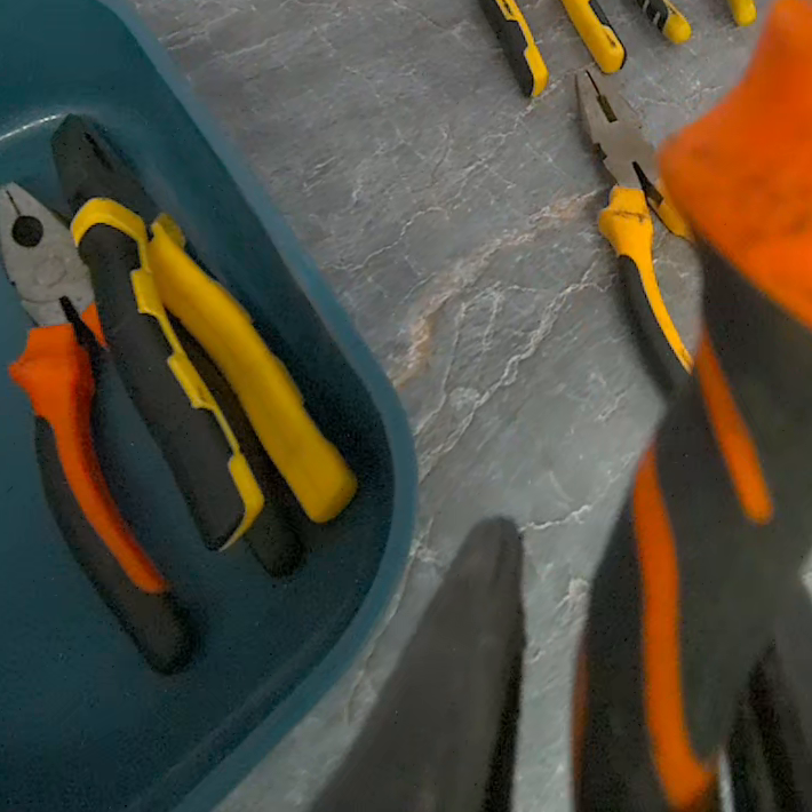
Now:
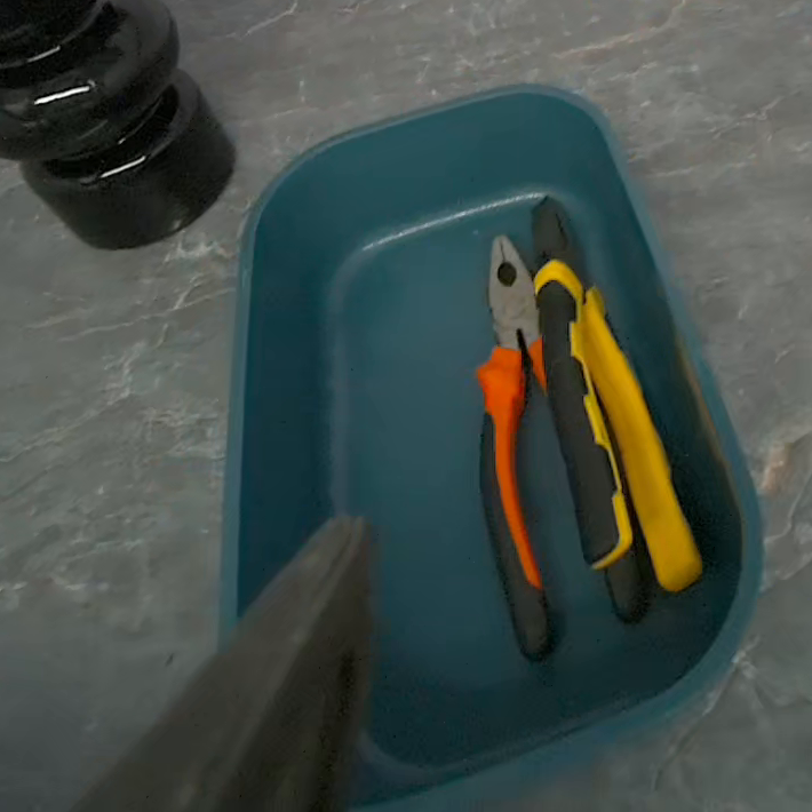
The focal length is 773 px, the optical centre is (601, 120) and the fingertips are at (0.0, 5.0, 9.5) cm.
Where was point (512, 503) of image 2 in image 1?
[99, 510]
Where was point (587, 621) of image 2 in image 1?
[233, 595]
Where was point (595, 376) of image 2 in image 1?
[183, 323]
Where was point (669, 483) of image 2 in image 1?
[302, 409]
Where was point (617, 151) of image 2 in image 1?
[152, 41]
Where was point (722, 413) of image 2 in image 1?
[344, 318]
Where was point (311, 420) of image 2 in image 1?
out of view
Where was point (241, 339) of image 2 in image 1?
out of view
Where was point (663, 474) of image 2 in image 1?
[293, 401]
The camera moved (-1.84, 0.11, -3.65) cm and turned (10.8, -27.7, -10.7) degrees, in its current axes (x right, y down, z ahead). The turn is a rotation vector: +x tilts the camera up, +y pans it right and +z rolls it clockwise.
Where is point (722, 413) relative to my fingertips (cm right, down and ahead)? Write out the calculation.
Match in image 1: (344, 318)
Lens distortion: small
Corrected for the turn = (344, 318) rotated by (-10.8, 27.7, 10.7) degrees = (676, 452)
Parallax in x = 676 − 722 = -46 px
Pixels from centre = 676 − 601 = 75 px
Depth = (focal length × move right − pixels from centre × move ahead) / parallax = (773 × (-1.84) − 75 × (-3.65)) / (-46) = (-1422.32 − (-273.75)) / (-46) = -1148.57 / (-46) = 25.0 cm
Right of the camera ≈ 3.9 cm
Down from the camera ≈ 8.9 cm
Offset = (right, down, depth) − fingertips = (3.9, 8.9, 25.0) − (0.0, 5.0, 9.5) = (3.9, 3.9, 15.5) cm
Between the fingers? no
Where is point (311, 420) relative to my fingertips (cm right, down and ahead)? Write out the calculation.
Match in image 1: out of view, so can't triangulate
Depth by eye ≈ 32.5 cm
Right of the camera ≈ -12.2 cm
Down from the camera ≈ 11.8 cm
Offset = (right, down, depth) − fingertips = (-12.2, 11.8, 32.5) − (0.0, 5.0, 9.5) = (-12.2, 6.8, 23.0) cm
Between the fingers? no
